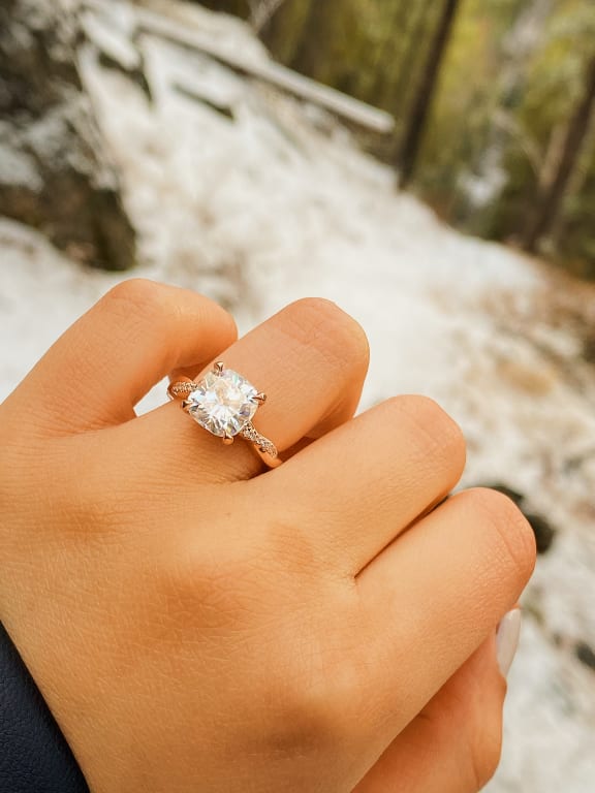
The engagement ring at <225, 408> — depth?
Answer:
Roughly 4.1 in.
